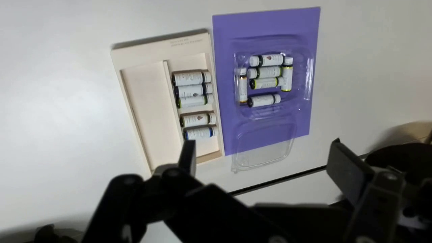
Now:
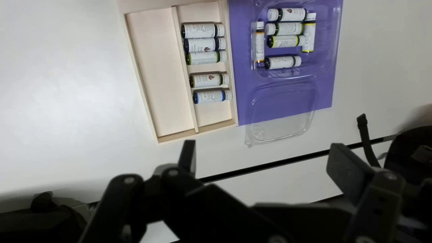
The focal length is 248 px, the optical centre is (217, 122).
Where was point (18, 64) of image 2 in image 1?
[22, 116]
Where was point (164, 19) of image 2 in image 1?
[156, 70]
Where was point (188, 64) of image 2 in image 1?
[178, 107]
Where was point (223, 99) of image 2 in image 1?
[211, 135]
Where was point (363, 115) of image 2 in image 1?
[337, 139]
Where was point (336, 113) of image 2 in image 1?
[314, 140]
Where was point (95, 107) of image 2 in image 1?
[93, 149]
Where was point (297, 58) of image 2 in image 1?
[276, 96]
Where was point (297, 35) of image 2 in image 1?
[277, 77]
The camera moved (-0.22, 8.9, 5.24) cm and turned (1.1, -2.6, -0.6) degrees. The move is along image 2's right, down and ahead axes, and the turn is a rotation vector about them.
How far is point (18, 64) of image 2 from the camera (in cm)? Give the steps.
Same point in image 1: (22, 116)
Lens distortion: small
Without the rotation = (22, 116) rotated by (-1.1, 2.6, 0.6) degrees = (40, 119)
Disparity in y = 119 - 64 = 55 px
Pixels from centre = 119 - 122 = -3 px
Depth = (focal length * move down - pixels from centre * move ahead) / disparity = (248 * 8.9 - (-3) * 5.24) / 55 = (2207.2 - (-15.72)) / 55 = 2222.92 / 55 = 40.4 cm
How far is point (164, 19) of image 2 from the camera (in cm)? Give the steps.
Same point in image 1: (156, 70)
Lens distortion: small
Without the rotation = (156, 70) rotated by (-1.1, 2.6, 0.6) degrees = (169, 75)
Disparity in y = 75 - 19 = 56 px
Pixels from centre = 75 - 122 = -47 px
Depth = (focal length * move down - pixels from centre * move ahead) / disparity = (248 * 8.9 - (-47) * 5.24) / 56 = (2207.2 - (-246.28)) / 56 = 2453.48 / 56 = 43.8 cm
